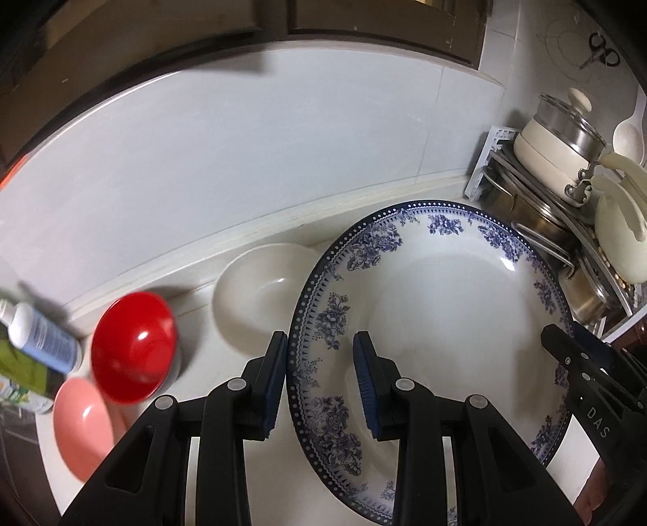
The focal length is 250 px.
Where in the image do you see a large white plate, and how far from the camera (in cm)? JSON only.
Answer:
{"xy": [445, 324], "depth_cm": 14.4}

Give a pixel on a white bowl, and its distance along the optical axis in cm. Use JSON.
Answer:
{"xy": [263, 287], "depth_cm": 27.2}

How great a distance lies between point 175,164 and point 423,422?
0.245 meters

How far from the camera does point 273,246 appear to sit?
260mm

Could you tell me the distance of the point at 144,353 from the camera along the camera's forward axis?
0.220m

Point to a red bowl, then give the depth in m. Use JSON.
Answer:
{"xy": [133, 348], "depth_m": 0.216}

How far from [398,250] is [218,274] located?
224 mm

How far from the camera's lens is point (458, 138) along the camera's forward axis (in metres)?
0.304

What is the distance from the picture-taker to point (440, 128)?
0.275 metres

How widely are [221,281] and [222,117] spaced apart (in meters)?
0.157

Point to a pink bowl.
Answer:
(81, 429)

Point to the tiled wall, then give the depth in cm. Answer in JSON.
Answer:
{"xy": [243, 162], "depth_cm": 21.2}

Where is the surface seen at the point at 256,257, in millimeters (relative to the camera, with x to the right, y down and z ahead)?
(-68, -18, 259)

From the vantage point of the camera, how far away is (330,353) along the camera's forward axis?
0.118 m

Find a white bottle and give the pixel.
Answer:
(40, 340)

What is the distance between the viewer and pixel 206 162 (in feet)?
0.636

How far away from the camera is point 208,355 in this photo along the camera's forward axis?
0.241m

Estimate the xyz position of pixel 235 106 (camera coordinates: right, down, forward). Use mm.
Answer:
(-71, -142, 165)

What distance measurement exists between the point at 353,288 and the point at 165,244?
0.219 meters

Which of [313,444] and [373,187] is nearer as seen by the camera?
[313,444]

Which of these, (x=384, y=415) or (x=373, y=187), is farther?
(x=373, y=187)

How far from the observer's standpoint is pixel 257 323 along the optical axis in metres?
0.266

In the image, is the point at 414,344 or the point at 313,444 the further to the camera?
the point at 414,344
